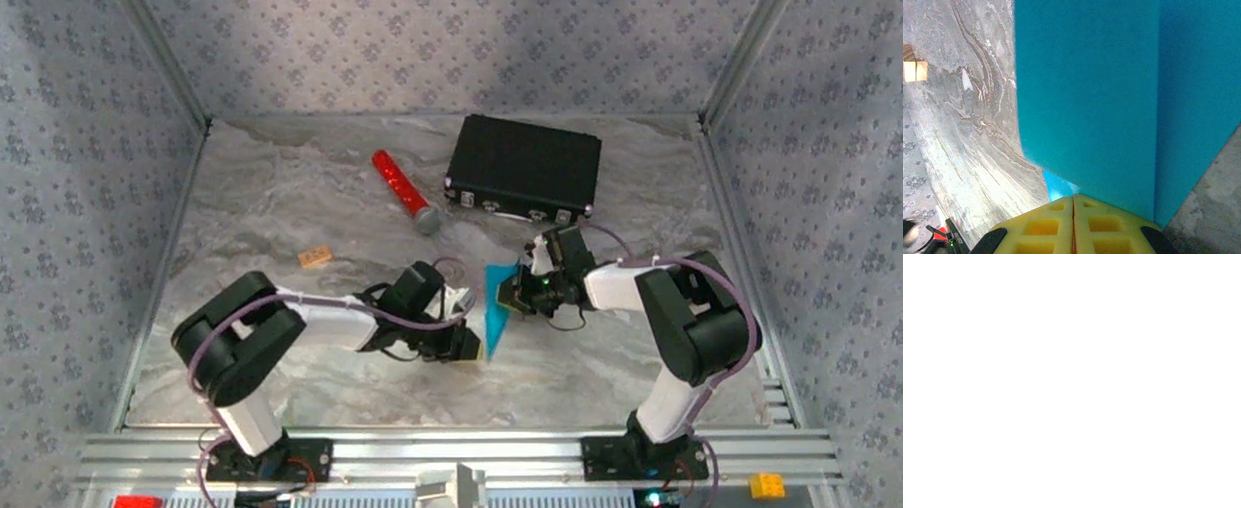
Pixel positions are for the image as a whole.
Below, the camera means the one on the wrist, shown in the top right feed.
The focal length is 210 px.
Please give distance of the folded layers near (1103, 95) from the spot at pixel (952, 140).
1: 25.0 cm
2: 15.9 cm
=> 1
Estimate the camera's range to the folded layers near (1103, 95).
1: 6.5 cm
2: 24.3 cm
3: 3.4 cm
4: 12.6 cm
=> 1
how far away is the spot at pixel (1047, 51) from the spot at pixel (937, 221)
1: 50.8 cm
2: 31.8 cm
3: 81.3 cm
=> 3
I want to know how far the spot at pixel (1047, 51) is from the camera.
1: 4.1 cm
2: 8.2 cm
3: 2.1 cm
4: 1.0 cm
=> 2
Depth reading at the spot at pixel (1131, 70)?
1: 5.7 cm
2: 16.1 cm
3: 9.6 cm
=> 1
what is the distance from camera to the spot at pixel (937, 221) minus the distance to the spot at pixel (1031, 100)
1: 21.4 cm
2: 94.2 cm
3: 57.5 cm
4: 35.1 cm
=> 3
